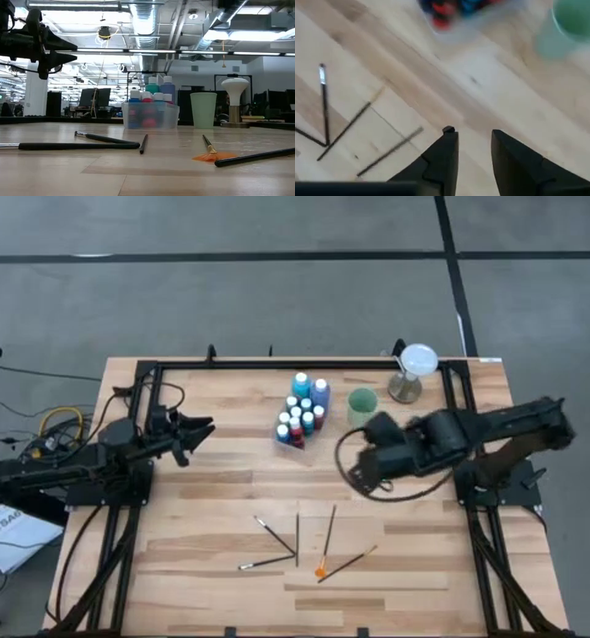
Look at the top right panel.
- Figure out whether the brushes at (325, 113) lies left or right of the hand. Use a full sentence.
- With respect to the fingers, the brushes at (325, 113) is located on the left.
- Advance the TCP 20 cm along its approach direction: would it remain short of the brushes at (325, 113)? Yes or no?
- yes
